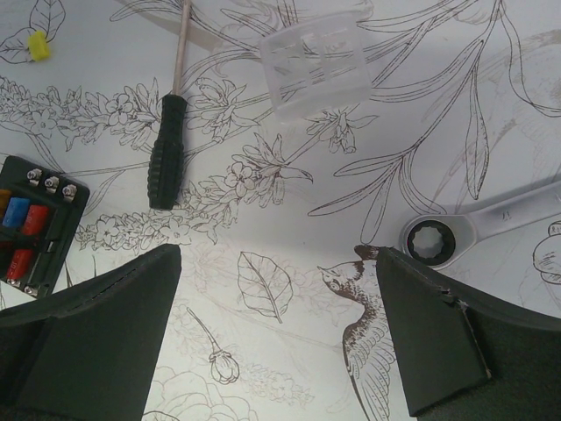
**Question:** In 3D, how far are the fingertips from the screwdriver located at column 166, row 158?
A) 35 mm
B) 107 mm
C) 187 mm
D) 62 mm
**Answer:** B

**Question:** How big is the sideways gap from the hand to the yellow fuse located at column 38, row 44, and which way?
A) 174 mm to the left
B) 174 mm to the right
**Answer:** A

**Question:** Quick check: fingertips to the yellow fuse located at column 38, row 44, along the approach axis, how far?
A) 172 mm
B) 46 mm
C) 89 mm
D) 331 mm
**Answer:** A

